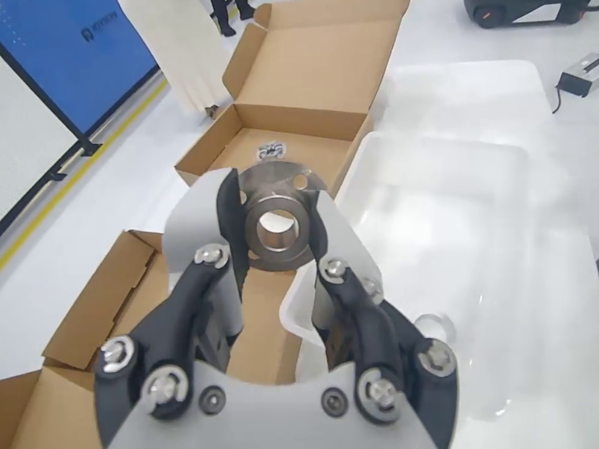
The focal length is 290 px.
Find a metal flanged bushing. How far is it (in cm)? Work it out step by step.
Position in the image: (276, 188)
Edge pixels: (280, 161), (292, 269)
Size in the image = √((292 - 280)² + (269 - 161)²) = 109 px
Actual size ≈ 5.2 cm
Depth = focal length × actual size / size in the image = 290 × 5.2 / 109 = 13.8 cm
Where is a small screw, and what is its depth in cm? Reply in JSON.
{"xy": [333, 399], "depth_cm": 6.2}
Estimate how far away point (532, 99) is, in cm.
47.6
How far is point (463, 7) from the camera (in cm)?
171.8
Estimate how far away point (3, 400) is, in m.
0.33
